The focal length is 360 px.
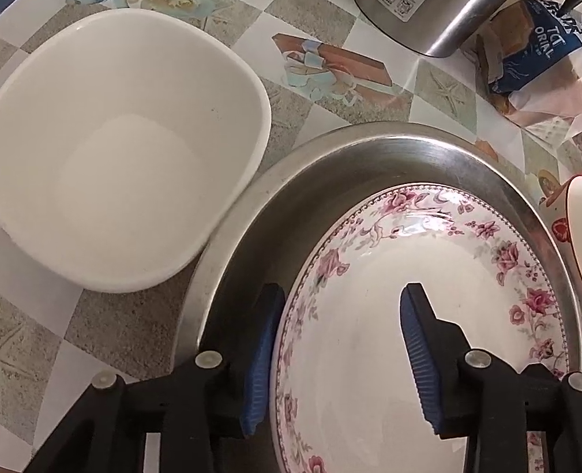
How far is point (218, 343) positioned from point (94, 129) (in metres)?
0.134

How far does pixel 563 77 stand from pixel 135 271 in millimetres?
322

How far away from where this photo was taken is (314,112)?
0.691ft

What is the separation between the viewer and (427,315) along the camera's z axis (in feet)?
0.321

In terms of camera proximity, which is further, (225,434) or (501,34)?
(501,34)

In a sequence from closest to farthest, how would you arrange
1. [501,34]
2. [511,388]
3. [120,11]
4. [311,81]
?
[511,388] < [120,11] < [311,81] < [501,34]

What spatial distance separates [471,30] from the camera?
0.826 ft

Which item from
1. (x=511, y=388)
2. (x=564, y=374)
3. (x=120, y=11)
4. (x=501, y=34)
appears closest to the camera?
(x=511, y=388)

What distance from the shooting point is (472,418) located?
64 millimetres

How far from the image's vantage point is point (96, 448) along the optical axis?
55mm

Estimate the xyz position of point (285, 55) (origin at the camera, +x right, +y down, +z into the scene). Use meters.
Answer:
(-0.006, -0.122, 0.218)

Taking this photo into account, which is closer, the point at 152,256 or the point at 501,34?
the point at 152,256

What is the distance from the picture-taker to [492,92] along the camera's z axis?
0.915ft

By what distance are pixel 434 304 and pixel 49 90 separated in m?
0.204

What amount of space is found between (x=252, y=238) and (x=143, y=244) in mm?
74

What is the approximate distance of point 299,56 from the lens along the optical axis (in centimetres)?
22.1

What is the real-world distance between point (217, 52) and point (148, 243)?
9.2 centimetres

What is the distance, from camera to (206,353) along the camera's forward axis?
0.284 ft

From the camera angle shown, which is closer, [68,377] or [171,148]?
[68,377]

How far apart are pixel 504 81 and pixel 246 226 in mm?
290

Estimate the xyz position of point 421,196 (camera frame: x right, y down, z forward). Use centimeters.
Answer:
(5.7, -1.7, 14.7)

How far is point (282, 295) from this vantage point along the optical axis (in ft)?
0.361

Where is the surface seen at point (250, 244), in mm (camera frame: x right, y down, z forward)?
(-13, 3, 113)
